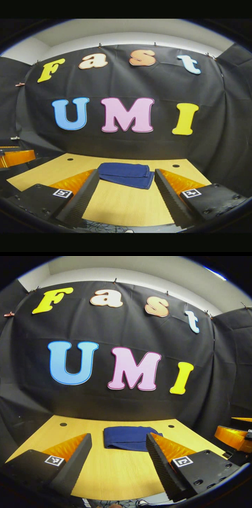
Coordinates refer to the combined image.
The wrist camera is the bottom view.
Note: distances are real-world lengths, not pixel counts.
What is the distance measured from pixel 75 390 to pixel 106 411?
0.949 feet

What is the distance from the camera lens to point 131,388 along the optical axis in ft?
2.569

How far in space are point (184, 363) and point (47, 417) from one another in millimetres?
1265

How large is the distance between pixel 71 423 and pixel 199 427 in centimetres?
121.2

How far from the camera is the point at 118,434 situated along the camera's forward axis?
65.7 cm

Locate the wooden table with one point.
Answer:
[113, 473]

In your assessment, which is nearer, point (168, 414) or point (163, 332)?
point (163, 332)

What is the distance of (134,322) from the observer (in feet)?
2.198

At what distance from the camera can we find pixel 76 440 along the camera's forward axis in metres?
0.113

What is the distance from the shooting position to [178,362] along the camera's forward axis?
2.648 feet

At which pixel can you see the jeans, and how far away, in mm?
(127,437), 631 mm

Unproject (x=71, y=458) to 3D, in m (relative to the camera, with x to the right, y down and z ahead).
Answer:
(-0.049, 0.079, 0.072)

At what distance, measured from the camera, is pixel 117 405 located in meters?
0.812

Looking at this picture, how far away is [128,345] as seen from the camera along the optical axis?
0.702 meters

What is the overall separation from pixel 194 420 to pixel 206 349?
0.825 m

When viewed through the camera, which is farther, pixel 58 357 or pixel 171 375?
pixel 171 375

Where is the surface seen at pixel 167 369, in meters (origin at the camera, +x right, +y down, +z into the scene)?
(0.309, -0.106, 0.802)

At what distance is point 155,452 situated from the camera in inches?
3.73
